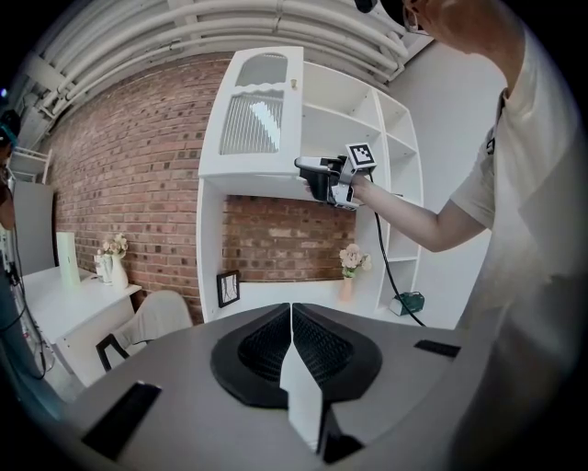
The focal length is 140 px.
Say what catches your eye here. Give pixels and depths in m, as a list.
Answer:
- door (252, 115): 0.362 m

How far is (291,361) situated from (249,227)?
0.589 meters

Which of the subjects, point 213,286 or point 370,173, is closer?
point 370,173

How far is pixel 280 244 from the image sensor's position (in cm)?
73.5

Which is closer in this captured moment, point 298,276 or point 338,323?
point 338,323

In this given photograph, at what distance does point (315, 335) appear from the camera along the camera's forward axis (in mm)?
74

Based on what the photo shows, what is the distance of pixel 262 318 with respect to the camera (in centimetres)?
7.9

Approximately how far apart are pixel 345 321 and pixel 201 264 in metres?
0.438

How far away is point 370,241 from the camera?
60.2 centimetres

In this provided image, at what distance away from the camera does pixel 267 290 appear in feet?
2.181

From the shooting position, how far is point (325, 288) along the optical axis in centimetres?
72.8

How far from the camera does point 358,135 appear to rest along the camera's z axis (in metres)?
0.535

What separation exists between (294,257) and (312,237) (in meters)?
0.149

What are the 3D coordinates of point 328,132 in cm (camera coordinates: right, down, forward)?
(16.8, -48.2, 54.7)

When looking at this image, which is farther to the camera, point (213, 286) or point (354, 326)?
point (213, 286)

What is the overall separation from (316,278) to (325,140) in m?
0.759

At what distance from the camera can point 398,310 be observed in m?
0.493

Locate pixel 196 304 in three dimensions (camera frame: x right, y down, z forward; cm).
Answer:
(-55.3, 39.5, 65.9)
